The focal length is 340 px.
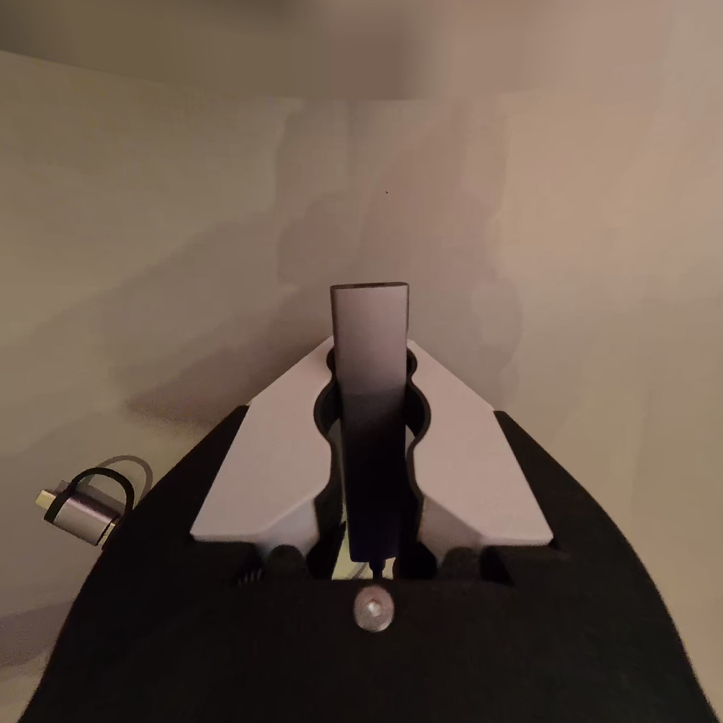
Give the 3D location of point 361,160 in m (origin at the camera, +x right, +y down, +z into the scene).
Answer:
(0.000, -0.086, 0.150)

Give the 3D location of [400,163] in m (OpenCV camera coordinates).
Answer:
(0.017, -0.085, 0.150)

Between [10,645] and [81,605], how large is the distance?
0.639 feet

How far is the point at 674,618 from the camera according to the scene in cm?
16.5

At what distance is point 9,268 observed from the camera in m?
0.152

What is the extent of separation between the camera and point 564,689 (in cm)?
4.0

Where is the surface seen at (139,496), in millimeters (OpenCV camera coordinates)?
(-104, 63, 160)

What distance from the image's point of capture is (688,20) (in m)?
0.145

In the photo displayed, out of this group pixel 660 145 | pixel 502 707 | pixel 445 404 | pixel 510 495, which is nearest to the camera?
pixel 502 707

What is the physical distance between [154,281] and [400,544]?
5.85 inches

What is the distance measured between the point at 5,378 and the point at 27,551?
8.2cm

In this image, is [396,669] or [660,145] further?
[660,145]

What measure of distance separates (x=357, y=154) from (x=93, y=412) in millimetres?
164

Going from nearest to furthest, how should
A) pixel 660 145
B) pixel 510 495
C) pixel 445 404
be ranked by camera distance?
pixel 510 495, pixel 445 404, pixel 660 145

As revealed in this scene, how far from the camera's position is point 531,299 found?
0.154 metres

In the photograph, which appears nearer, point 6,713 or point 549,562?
point 549,562

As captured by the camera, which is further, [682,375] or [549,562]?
[682,375]

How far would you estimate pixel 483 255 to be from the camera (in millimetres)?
153

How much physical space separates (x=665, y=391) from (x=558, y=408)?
0.052 m

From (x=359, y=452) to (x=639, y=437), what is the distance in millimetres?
145

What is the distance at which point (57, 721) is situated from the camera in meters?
0.042

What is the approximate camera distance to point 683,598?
0.165 m

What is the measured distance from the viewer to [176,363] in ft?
0.510
